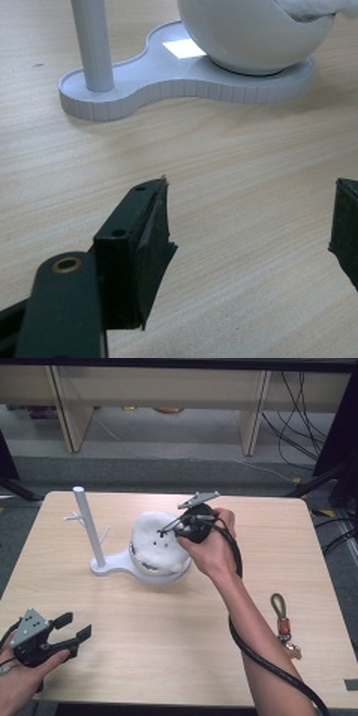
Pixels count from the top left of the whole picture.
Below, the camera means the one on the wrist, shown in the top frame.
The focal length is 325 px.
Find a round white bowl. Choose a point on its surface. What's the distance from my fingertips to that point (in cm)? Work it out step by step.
Where the fingertips would meet: pixel (252, 200), depth ≈ 11.4 cm
Round white bowl: pixel (248, 36), depth ≈ 23.7 cm
Forward = object depth − fingertip depth = 23.7 − 11.4 = 12.3 cm
Right of the fingertips ≈ 0.7 cm
Down from the fingertips ≈ -11.2 cm
Total distance = √(forward² + right² + down²) = √(12.3² + 0.7² + (-11.2)²) = 16.6 cm
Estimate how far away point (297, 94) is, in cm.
29.9
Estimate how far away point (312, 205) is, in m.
0.20
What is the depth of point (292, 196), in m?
0.20
